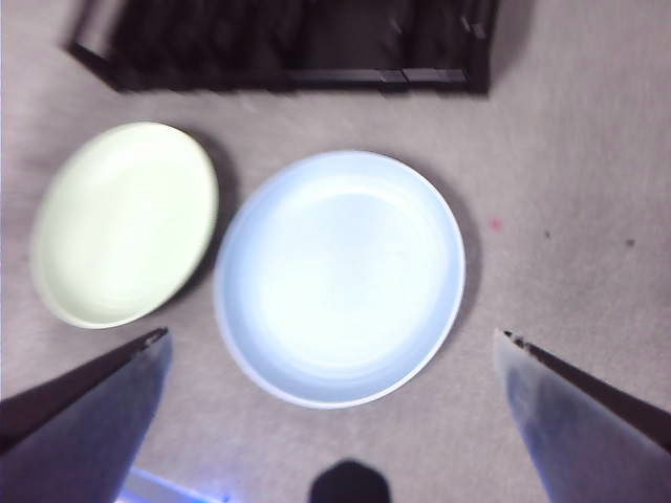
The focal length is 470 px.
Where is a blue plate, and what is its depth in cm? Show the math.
Location: (338, 275)
Edge pixels: (340, 151), (340, 408)
Size in pixels = 408 - 151 = 257 px
Actual size ≈ 20.4 cm
Depth = focal length · actual size / size in pixels = 470 · 20.4 / 257 = 37.3 cm
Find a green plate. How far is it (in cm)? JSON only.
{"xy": [124, 222], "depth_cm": 46.7}
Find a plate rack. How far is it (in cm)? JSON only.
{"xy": [288, 43], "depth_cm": 44.9}
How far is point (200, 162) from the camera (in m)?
0.439
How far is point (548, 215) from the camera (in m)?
0.347
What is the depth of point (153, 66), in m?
0.490
